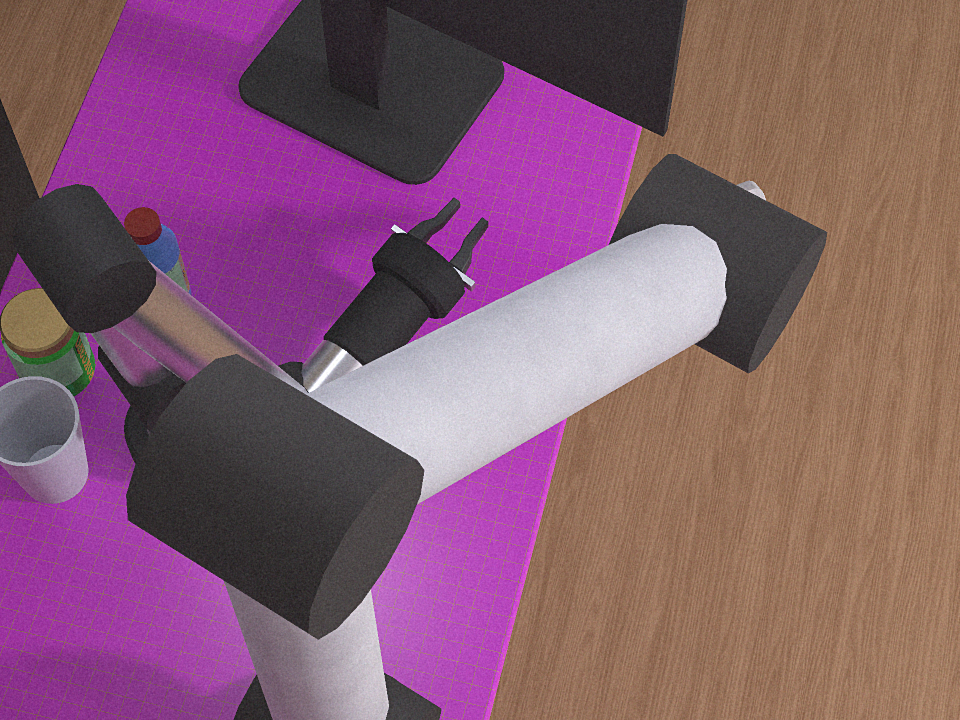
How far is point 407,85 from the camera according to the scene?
5.802ft

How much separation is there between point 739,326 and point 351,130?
634 mm

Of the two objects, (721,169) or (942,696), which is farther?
(721,169)

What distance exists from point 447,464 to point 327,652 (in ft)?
0.523

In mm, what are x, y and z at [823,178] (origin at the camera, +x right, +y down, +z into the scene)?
(515, -272, 2754)

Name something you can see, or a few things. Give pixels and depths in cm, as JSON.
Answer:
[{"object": "cup", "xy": [40, 434], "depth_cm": 158.0}]

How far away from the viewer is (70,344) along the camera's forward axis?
1.560 metres

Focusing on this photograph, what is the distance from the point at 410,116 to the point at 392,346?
29.4cm

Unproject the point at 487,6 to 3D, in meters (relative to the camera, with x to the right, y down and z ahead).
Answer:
(0.006, -0.302, 1.570)

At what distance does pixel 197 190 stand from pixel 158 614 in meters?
0.419

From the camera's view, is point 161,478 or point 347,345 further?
point 347,345

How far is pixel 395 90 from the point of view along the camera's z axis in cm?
176.6

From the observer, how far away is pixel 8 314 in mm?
1553

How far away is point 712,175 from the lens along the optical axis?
1.262 metres

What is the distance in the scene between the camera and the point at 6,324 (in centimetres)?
154.8

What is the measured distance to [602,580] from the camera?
8.058 ft

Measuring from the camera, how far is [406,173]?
5.647ft

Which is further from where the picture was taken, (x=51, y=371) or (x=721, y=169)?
(x=721, y=169)
